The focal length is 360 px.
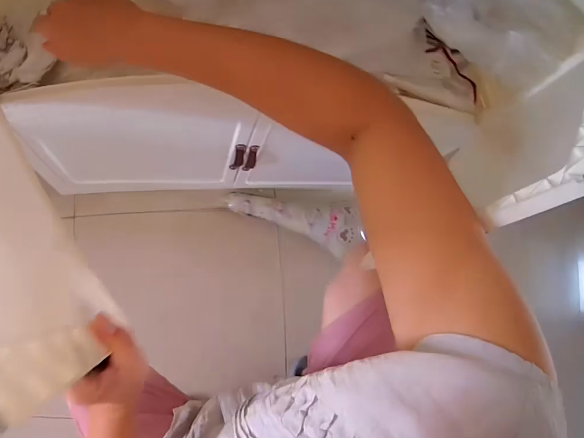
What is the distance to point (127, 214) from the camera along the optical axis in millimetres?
802

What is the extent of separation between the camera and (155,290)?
796mm

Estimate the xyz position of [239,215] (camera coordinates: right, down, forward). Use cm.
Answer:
(-12.6, -0.8, 86.8)

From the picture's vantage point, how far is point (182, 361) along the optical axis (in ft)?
2.53

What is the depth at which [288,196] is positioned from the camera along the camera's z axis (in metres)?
0.90

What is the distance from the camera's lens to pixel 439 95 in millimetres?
577

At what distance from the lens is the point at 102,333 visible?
0.672 feet

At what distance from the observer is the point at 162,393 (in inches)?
19.25

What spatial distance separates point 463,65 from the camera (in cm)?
57.8

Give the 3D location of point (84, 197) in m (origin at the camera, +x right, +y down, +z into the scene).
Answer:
(-0.496, -0.066, 0.776)

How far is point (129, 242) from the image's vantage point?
2.597 feet
